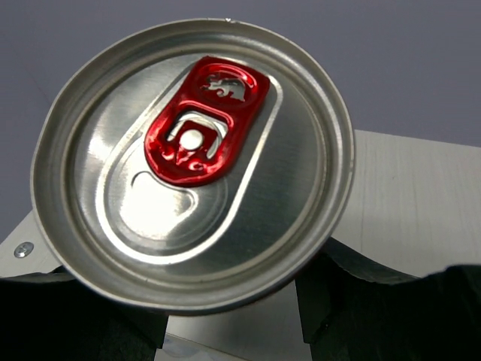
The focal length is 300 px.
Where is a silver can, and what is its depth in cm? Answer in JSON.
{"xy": [192, 167], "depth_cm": 7.4}
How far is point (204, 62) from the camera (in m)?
0.09
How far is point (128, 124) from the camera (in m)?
0.08
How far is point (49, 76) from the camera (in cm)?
53.9
